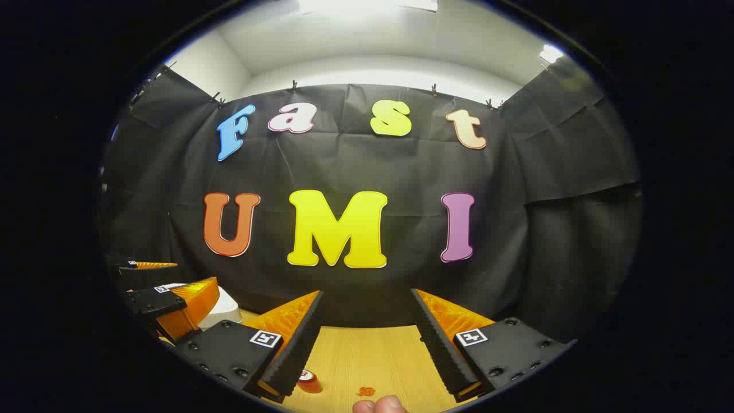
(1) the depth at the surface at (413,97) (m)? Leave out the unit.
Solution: 0.78
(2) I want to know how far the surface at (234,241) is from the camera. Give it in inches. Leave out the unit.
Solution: 23
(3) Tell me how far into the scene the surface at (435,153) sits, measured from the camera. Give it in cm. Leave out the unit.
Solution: 72
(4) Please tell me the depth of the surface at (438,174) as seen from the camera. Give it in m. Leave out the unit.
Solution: 0.68
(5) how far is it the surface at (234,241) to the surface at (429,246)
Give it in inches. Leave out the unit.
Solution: 29
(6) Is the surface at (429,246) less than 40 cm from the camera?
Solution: no
